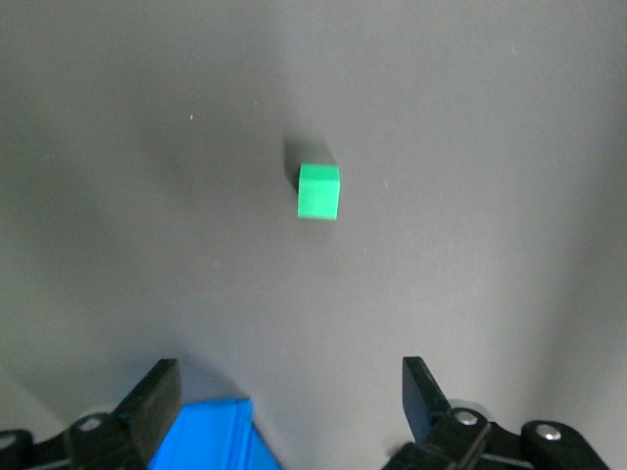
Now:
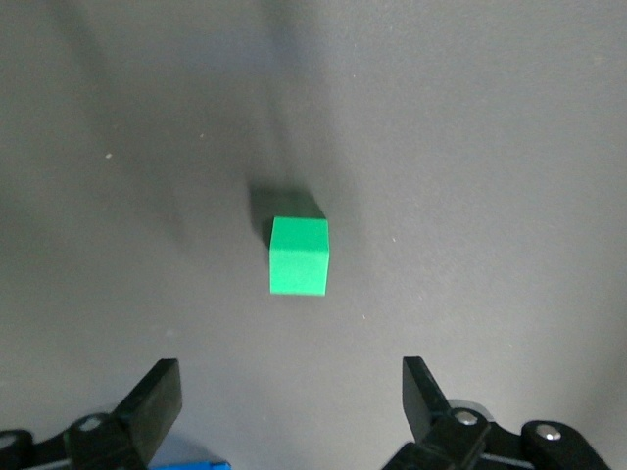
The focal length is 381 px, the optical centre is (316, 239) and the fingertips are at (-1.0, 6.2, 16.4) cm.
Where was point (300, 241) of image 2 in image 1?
[319, 176]
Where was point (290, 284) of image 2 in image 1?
[312, 209]
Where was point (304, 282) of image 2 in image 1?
[321, 208]
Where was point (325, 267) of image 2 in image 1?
[337, 198]
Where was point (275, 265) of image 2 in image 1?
[302, 195]
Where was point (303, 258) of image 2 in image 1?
[321, 189]
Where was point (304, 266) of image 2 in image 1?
[322, 196]
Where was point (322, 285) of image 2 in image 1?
[335, 211]
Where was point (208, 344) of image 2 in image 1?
[244, 275]
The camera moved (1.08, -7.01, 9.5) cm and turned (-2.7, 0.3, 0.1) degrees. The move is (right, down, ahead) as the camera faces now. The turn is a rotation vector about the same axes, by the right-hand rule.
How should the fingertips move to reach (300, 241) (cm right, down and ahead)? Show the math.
Same point in image 1: (319, 176)
Lens distortion: small
Corrected for the turn = (319, 176) rotated by (2.7, -0.3, -0.1) degrees = (317, 157)
Shift in y = 157 - 241 = -84 px
Pixels from centre = 157 - 239 = -82 px
Depth = (focal length × move down - pixels from centre × move ahead) / shift = (381 × (-7.01) - (-82) × 9.5) / (-84) = (-2670.81 - (-779)) / (-84) = -1891.81 / (-84) = 22.5 cm
Right of the camera = (x - centre x) × depth / focal length = (300 - 316) × 22.5 / 381 = -0.9 cm
Down from the camera = (y - centre y) × depth / focal length = (241 - 239) × 22.5 / 381 = 0.1 cm
Offset = (right, down, depth) - fingertips = (-0.9, 0.1, 22.5) - (-1.0, 6.2, 16.4) = (0.1, -6.1, 6.1) cm
Is that point where the fingertips would close? no
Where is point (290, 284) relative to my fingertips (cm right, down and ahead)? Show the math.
Same point in image 1: (312, 209)
Lens distortion: small
Corrected for the turn = (312, 209) rotated by (2.7, -0.3, -0.1) degrees = (310, 191)
Shift in y = 191 - 284 = -93 px
Pixels from centre = 191 - 239 = -48 px
Depth = (focal length × move down - pixels from centre × move ahead) / shift = (381 × (-7.01) - (-48) × 9.5) / (-93) = (-2670.81 - (-456)) / (-93) = -2214.81 / (-93) = 23.8 cm
Right of the camera = (x - centre x) × depth / focal length = (290 - 316) × 23.8 / 381 = -1.6 cm
Down from the camera = (y - centre y) × depth / focal length = (284 - 239) × 23.8 / 381 = 2.8 cm
Offset = (right, down, depth) - fingertips = (-1.6, 2.8, 23.8) - (-1.0, 6.2, 16.4) = (-0.6, -3.4, 7.4) cm
Is that point where the fingertips would close? no
